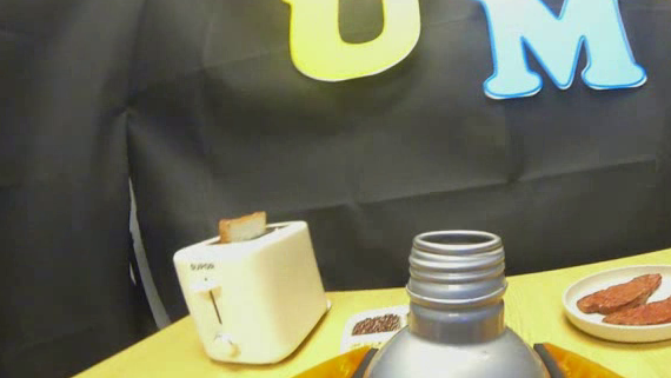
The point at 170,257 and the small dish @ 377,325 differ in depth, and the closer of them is the small dish @ 377,325.
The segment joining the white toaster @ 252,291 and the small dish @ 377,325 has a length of 16 centimeters.
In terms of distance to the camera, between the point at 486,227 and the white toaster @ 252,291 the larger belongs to the point at 486,227.
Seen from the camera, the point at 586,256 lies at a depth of 55 centimeters.
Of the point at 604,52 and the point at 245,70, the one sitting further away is the point at 245,70.
